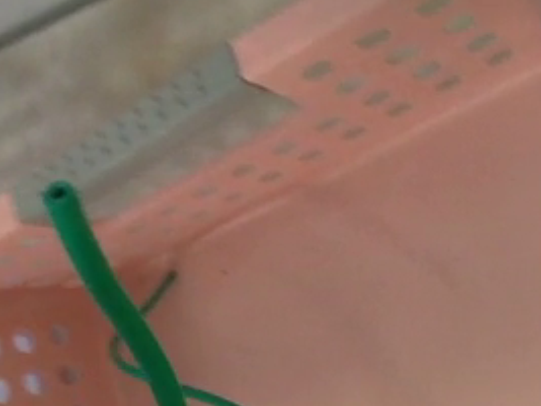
The picture puts pixel x=499, y=80 at a depth of 22.4 cm.
The estimated depth of pixel x=406, y=287 from the camera is 24.3 cm.
As far as I can tell, pixel x=209, y=181 is 22.9 cm from the camera.
Pixel x=29, y=329 lies at roughly 27.7 cm from the camera.
